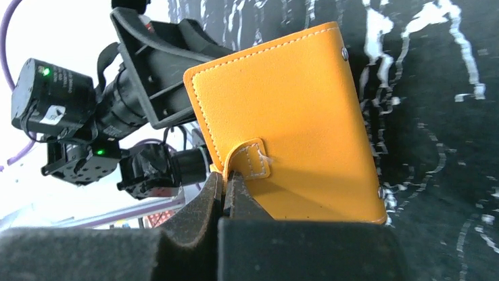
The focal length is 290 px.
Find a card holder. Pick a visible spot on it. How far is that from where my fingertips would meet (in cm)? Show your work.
Where the fingertips would meet: pixel (226, 178), depth: about 14.9 cm
Card holder: pixel (272, 94), depth: about 13.6 cm
Ahead = object depth - fingertip depth = 13.6 - 14.9 = -1.3 cm
Right of the fingertips: about 2.2 cm
Down from the fingertips: about -4.0 cm
Distance = sqrt(ahead^2 + right^2 + down^2) = sqrt((-1.3)^2 + 2.2^2 + (-4.0)^2) = 4.7 cm
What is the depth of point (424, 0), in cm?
14.4
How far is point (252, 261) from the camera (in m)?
0.031
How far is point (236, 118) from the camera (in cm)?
13.9
